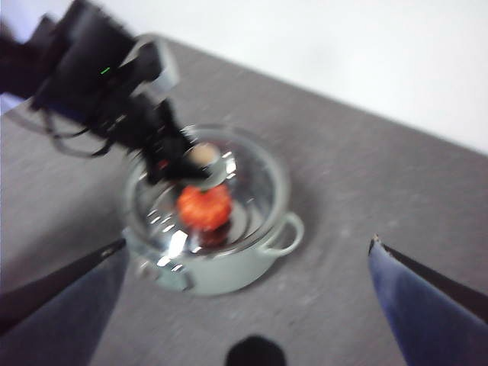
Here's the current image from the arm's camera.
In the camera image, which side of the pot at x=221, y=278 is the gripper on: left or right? right
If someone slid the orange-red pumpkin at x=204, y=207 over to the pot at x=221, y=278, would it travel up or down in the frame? down
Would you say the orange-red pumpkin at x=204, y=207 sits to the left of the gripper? yes
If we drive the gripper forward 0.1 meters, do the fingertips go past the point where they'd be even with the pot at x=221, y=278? no
